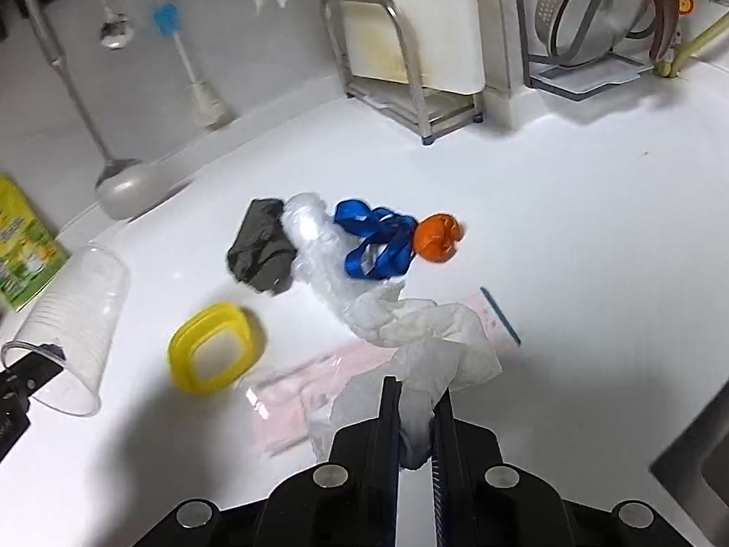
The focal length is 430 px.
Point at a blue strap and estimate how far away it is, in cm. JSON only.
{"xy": [375, 244], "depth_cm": 31.9}
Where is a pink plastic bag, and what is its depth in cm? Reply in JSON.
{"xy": [298, 398], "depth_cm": 27.7}
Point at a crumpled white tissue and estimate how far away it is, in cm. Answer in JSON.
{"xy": [431, 349], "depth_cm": 14.3}
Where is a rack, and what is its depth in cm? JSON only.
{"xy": [413, 63], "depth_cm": 37.9}
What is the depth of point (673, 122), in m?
0.411
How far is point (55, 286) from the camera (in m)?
0.189
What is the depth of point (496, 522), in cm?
6.8
